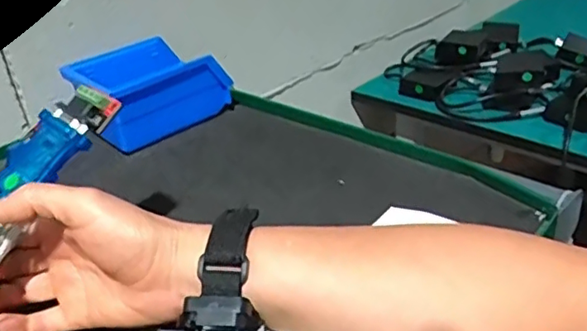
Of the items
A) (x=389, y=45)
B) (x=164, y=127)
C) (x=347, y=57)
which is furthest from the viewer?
(x=389, y=45)

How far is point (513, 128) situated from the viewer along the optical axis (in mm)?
797

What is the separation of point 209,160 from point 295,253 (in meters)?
0.25

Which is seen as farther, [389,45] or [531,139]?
[389,45]

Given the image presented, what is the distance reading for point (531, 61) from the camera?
1.01 meters

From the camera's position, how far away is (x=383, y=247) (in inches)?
12.42

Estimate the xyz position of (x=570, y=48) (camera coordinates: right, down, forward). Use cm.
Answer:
(46.3, -19.5, 97.2)

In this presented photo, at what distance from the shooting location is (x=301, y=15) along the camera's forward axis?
884mm

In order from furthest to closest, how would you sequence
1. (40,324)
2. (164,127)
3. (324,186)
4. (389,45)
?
(389,45)
(164,127)
(324,186)
(40,324)

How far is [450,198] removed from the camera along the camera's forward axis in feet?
1.55

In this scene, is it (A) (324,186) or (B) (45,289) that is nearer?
(B) (45,289)

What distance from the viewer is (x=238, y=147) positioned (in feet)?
1.85

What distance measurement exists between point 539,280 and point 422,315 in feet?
0.20

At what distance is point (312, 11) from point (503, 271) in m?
0.68

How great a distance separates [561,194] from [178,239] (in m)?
0.33

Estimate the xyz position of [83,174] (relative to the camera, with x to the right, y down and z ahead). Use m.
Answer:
(-0.196, 0.008, 0.541)

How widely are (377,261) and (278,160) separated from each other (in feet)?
0.75

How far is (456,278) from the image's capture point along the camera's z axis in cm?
29.2

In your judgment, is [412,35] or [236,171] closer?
[236,171]

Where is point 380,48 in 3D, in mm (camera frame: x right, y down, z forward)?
(162, -218, 1082)

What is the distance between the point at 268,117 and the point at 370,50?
1.642ft

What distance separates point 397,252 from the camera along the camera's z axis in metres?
0.31

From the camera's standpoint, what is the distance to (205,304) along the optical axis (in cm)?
29.9
